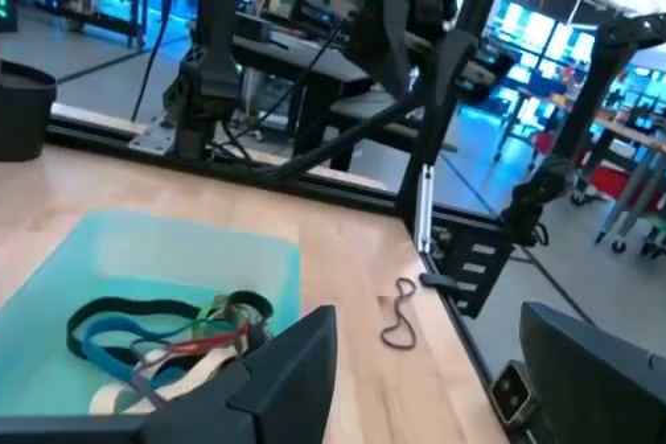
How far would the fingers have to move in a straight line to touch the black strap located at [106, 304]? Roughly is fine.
approximately 35 cm
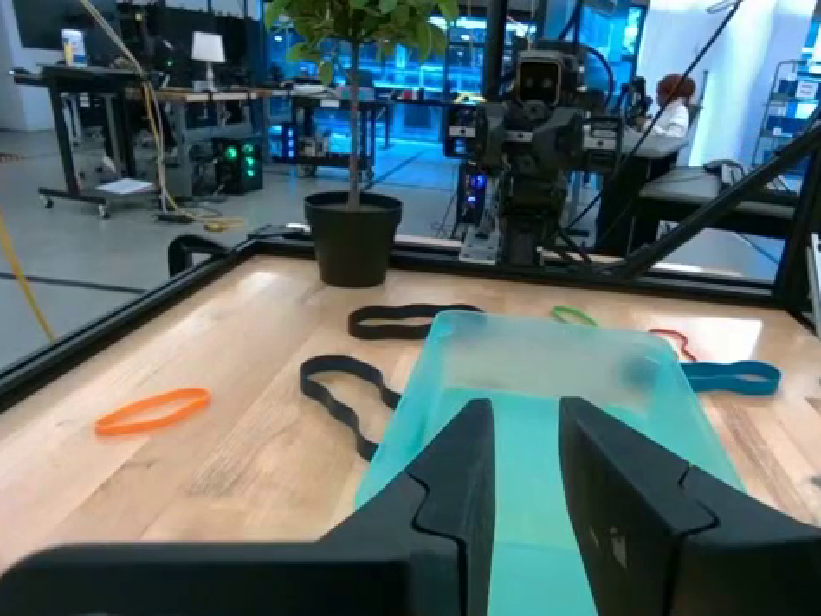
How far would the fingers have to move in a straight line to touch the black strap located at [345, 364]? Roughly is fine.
approximately 39 cm
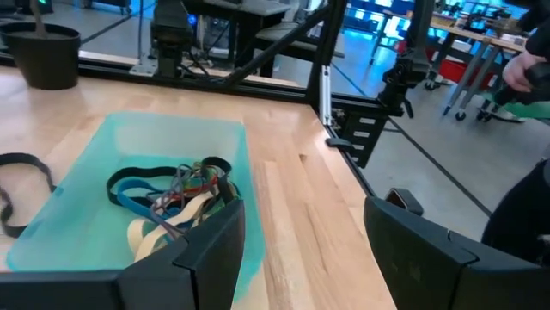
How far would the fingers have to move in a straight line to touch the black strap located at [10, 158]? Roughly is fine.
approximately 43 cm
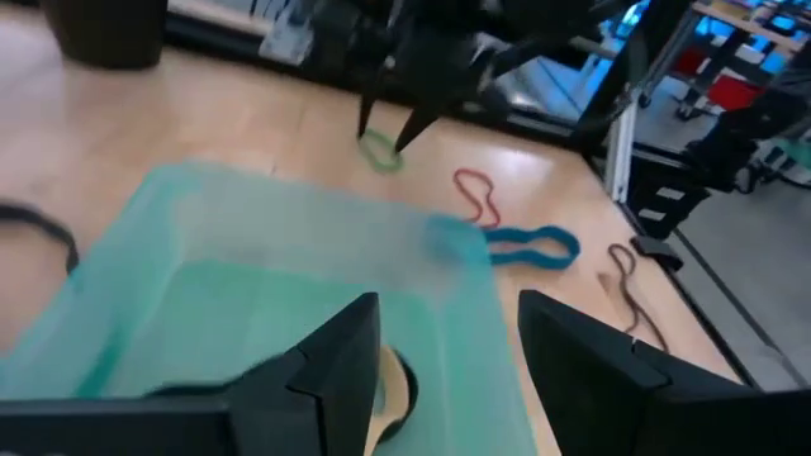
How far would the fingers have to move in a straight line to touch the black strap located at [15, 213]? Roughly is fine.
approximately 27 cm
